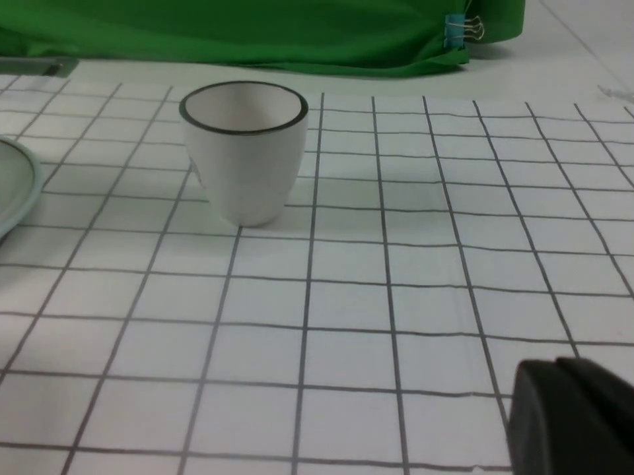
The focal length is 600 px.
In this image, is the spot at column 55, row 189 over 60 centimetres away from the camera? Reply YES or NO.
NO.

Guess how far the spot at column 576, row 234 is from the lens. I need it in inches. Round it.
16 inches.

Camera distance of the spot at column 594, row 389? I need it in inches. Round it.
4 inches.

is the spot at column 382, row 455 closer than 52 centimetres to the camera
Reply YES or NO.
YES.

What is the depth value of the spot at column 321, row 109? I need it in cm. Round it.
55 centimetres.

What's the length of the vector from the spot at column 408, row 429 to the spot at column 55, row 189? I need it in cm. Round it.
30 centimetres.

